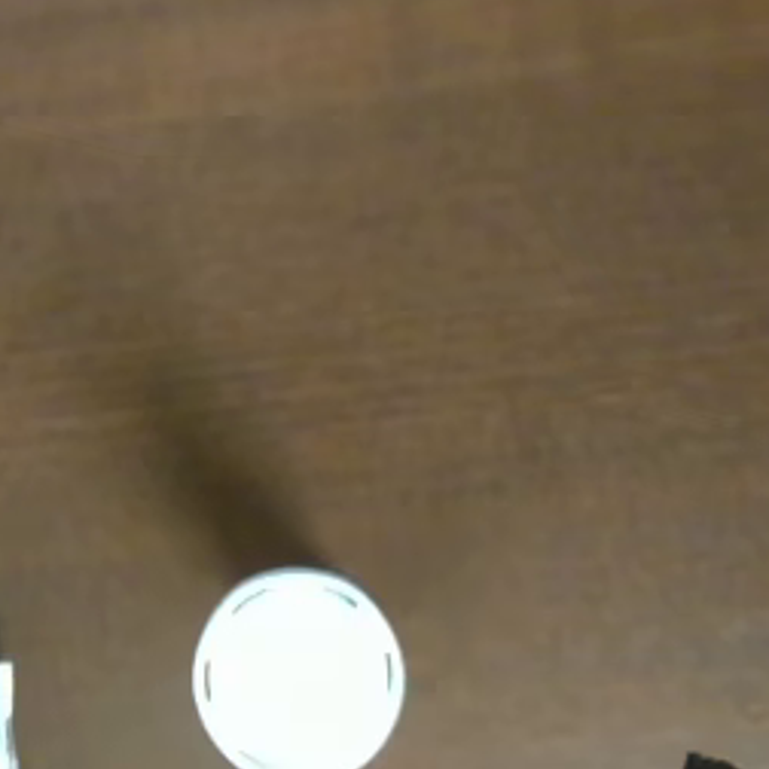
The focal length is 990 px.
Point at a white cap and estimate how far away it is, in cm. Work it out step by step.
Position in the image: (300, 669)
Endpoints: (206, 632), (392, 724)
Apparent span = sqrt((392 - 206)^2 + (724 - 632)^2) = 208 px
Actual span ≈ 3.4 cm
Distance from the camera = focal length * actual span / apparent span = 990 * 3.4 / 208 = 16.2 cm
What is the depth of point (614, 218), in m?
0.31
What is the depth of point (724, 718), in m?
0.29
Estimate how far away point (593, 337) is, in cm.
30.8
